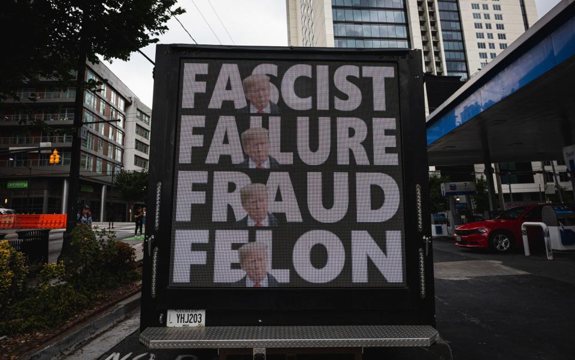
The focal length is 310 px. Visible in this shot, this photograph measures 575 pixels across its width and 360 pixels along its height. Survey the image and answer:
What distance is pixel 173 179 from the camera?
109 inches

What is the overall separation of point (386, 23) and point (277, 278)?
3103 inches

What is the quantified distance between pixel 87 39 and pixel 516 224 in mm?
15399

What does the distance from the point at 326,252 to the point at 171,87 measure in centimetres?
203

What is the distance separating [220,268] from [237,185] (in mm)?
724

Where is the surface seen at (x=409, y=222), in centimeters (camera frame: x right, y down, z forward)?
(108, 37, 276)

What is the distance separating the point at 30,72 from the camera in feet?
25.9

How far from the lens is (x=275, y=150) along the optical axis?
2.82 metres

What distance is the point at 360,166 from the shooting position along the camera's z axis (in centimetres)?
281

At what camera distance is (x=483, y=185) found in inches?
2213

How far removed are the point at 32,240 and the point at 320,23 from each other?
70.1 meters

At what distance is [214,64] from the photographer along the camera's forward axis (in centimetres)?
291

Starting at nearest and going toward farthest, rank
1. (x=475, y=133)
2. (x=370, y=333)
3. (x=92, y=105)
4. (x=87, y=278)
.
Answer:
1. (x=370, y=333)
2. (x=87, y=278)
3. (x=475, y=133)
4. (x=92, y=105)

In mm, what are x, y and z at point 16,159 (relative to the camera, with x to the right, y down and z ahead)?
(-37136, -2831, 42812)

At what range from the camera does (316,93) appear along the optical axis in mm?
2895

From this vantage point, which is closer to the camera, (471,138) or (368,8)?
(471,138)

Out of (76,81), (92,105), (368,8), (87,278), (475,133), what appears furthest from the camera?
(368,8)

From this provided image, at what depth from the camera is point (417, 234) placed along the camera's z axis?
275cm

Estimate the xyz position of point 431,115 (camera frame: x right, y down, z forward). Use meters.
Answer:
(7.27, -3.25, 15.77)

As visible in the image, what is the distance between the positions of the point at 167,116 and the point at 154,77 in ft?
1.27

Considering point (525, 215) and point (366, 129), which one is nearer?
point (366, 129)

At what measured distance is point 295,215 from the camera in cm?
275

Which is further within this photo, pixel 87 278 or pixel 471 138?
pixel 471 138
